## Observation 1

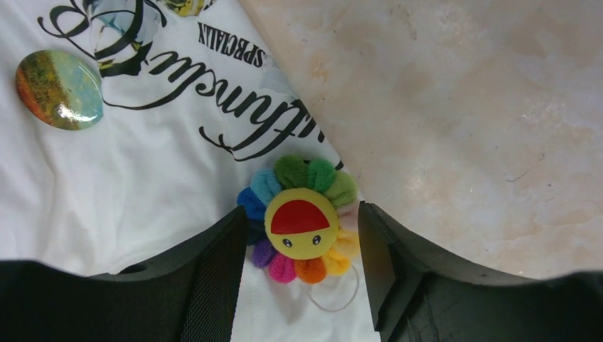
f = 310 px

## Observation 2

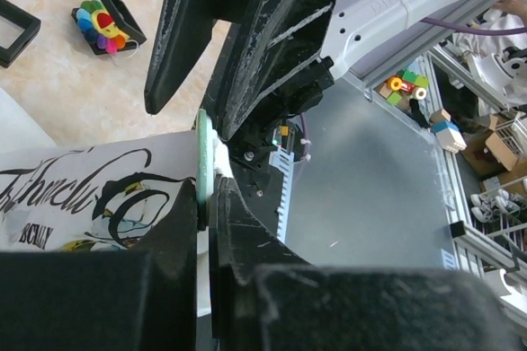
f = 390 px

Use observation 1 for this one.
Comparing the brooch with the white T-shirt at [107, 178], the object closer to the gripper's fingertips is the brooch.
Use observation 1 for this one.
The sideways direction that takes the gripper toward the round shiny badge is left.
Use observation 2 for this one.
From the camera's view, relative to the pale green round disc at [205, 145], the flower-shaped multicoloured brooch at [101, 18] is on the left.
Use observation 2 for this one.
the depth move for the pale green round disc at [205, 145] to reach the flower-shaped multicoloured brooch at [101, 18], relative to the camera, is farther
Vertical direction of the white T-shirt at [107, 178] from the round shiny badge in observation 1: down
